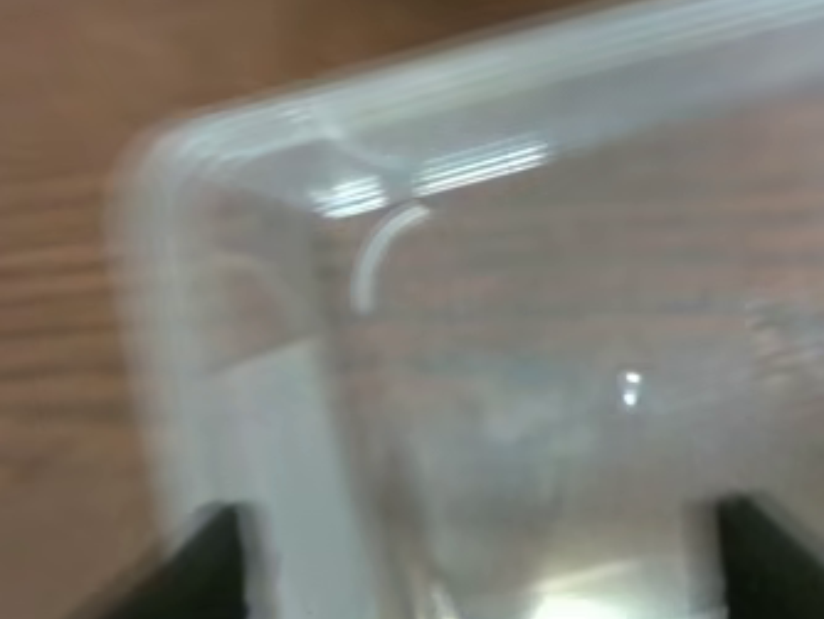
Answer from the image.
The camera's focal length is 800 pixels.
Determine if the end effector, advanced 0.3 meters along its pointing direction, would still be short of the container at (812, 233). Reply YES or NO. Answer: NO
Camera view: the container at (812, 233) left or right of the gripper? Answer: right
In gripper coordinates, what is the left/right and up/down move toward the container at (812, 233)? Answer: right: 0.098 meters, down: 0.038 meters
